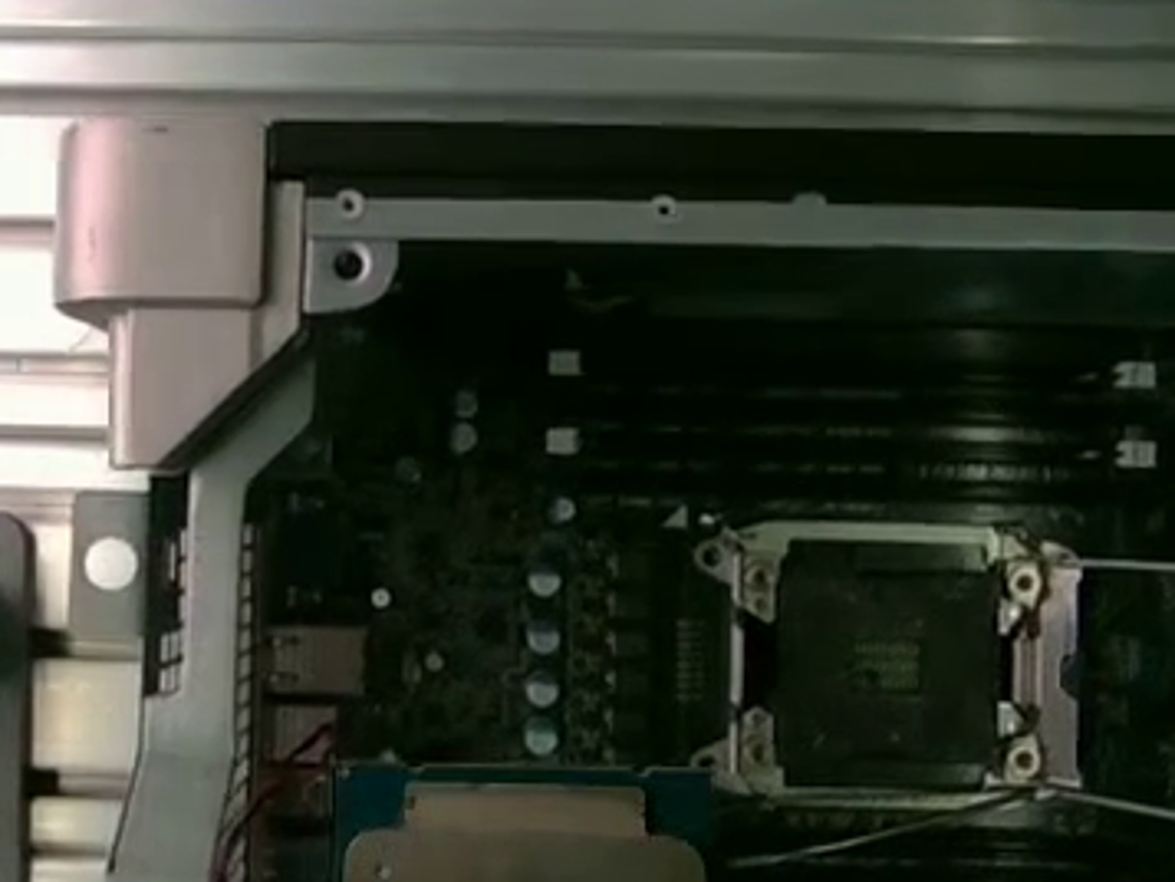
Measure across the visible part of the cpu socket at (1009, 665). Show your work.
Real size ≈ 6.6 cm
Edges: (1001, 783), (1020, 534)
Size in pixels = √((1020 - 1001)² + (783 - 534)²) = 250 px
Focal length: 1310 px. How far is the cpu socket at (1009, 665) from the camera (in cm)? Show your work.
Distance = focal length · real size / size in pixels = 1310 · 6.6 / 250 = 34.6 cm
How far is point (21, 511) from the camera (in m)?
0.378
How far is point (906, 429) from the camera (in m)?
0.349
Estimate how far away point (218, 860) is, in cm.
20.8
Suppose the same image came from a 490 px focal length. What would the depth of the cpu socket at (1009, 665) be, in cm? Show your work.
Distance = focal length · real size / size in pixels = 490 · 6.6 / 250 = 12.9 cm
